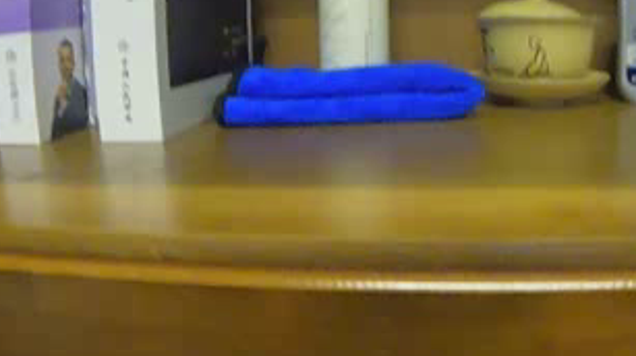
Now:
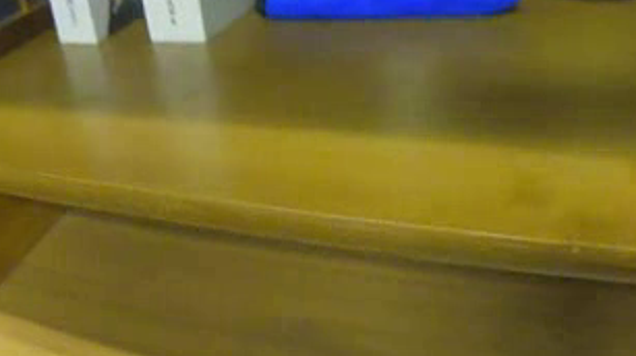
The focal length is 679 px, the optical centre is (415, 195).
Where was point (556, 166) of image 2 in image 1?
[593, 201]
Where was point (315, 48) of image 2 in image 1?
[276, 151]
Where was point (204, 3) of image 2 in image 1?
[163, 99]
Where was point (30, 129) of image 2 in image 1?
out of view
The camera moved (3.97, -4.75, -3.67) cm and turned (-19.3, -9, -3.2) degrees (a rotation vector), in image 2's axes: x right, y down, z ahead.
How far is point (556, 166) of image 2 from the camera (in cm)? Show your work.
Match in image 1: (593, 201)
Lens distortion: small
Without the rotation = (593, 201) rotated by (19.3, 9, 3.2) degrees = (734, -28)
Disparity in y = -28 - 166 = -194 px
Pixels from centre = -28 - 195 = -223 px
Depth = (focal length * move down - pixels from centre * move ahead) / disparity = (679 * (-4.75) - (-223) * (-3.67)) / (-194) = (-3225.25 - 818.41) / (-194) = -4043.66 / (-194) = 20.8 cm
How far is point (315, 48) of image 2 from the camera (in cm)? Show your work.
Match in image 1: (276, 151)
Lens distortion: too large to triangulate
Depth: about 31.2 cm
